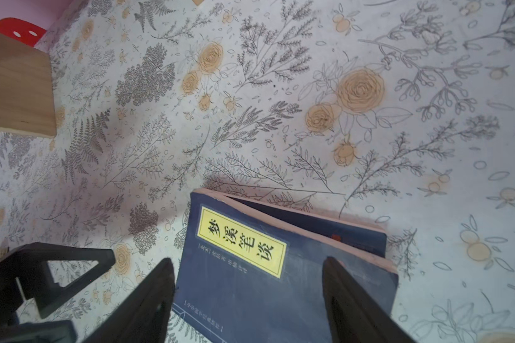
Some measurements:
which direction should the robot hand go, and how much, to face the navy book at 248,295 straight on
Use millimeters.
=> 2 mm to the right, then 107 mm down.
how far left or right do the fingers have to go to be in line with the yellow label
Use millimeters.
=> 9 mm to the right.
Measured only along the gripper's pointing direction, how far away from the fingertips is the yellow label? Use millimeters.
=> 70 mm.
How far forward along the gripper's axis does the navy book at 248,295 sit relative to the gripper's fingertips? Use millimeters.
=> 53 mm.
